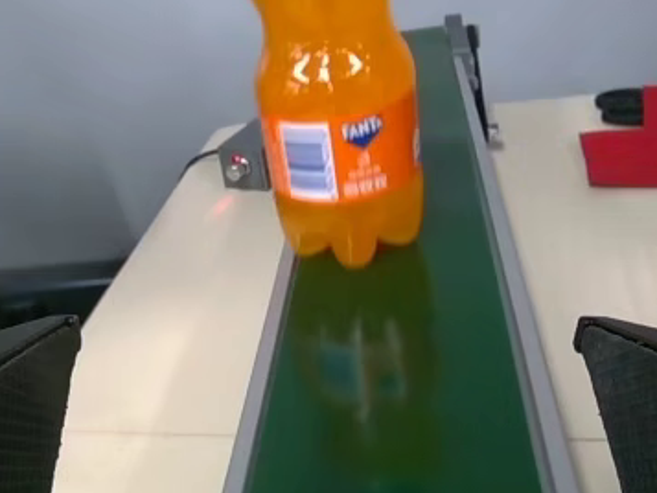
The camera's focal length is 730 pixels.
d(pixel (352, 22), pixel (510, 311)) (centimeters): 12.0
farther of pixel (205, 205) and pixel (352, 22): pixel (205, 205)
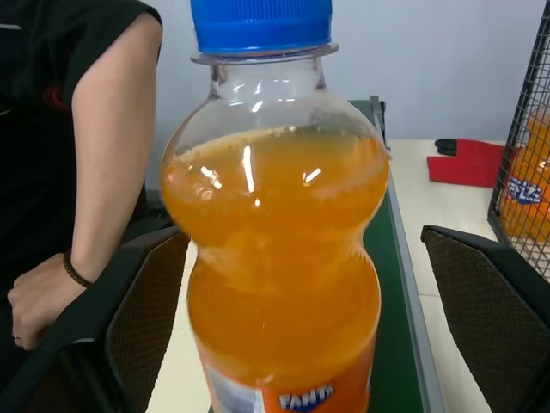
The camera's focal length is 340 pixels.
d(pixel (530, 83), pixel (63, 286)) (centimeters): 50.0
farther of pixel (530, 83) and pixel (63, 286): pixel (63, 286)
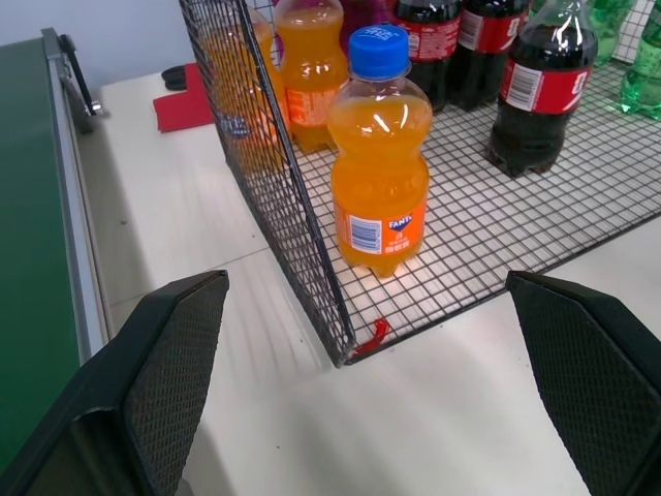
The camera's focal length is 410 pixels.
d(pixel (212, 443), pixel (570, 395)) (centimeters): 20.5
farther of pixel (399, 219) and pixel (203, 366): pixel (399, 219)
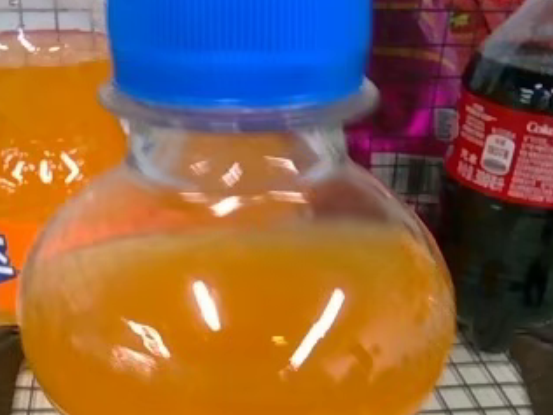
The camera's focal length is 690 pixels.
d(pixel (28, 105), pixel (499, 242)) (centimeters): 17.8
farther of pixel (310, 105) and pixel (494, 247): pixel (494, 247)
